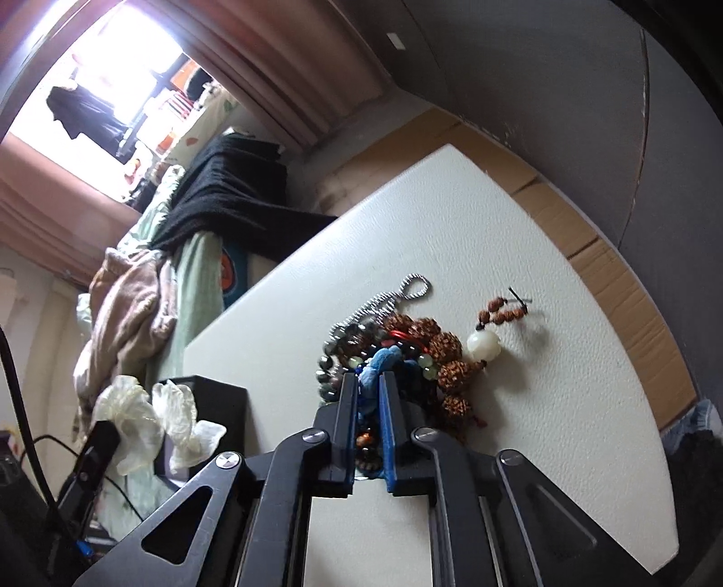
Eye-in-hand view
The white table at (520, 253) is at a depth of 5.8 inches.
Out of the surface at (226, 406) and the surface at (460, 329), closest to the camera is the surface at (460, 329).
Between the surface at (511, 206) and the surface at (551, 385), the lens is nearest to the surface at (551, 385).
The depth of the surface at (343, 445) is 3.0 inches.
